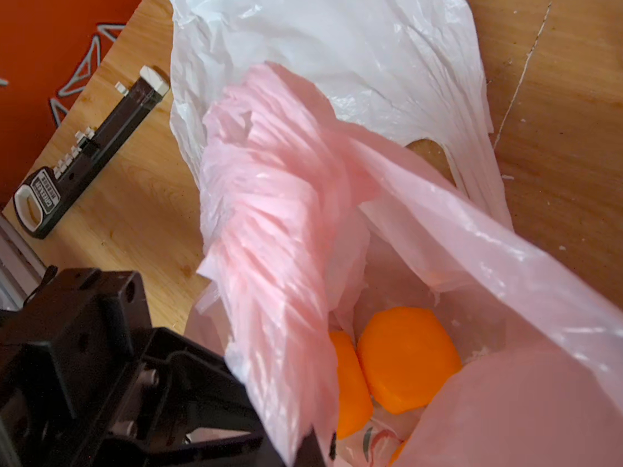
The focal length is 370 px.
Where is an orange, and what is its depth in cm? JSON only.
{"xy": [408, 357], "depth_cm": 27.4}
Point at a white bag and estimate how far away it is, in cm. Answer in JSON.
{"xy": [345, 4], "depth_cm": 39.3}
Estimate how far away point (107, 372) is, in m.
0.137
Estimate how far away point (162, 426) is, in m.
0.140
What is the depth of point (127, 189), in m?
0.492
